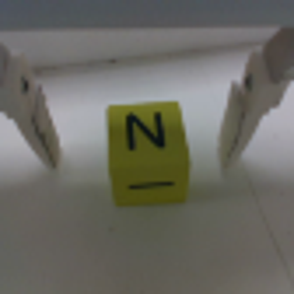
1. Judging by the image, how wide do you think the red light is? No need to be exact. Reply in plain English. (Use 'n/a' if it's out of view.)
n/a
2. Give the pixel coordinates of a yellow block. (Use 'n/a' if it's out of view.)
<148, 152>
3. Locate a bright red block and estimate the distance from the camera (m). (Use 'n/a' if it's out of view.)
n/a
